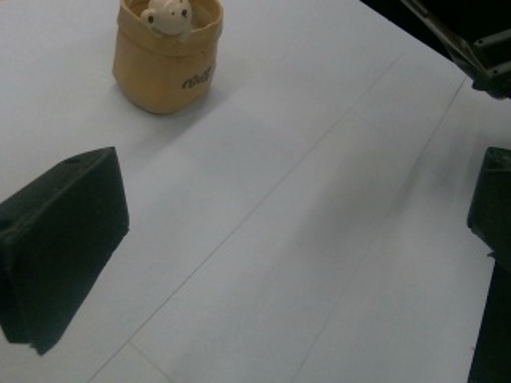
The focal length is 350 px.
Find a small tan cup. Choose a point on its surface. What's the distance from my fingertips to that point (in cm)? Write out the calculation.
Where the fingertips would meet: at (291, 176), depth ≈ 10.8 cm
Small tan cup: at (165, 67), depth ≈ 25.7 cm
Ahead = object depth - fingertip depth = 25.7 - 10.8 = 14.9 cm
Right of the fingertips ≈ -8.7 cm
Down from the fingertips ≈ -8.8 cm
Total distance = √(ahead² + right² + down²) = √(14.9² + (-8.7)² + (-8.8)²) = 19.4 cm
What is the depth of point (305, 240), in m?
0.274
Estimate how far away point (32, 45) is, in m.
0.294
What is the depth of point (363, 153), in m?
0.349
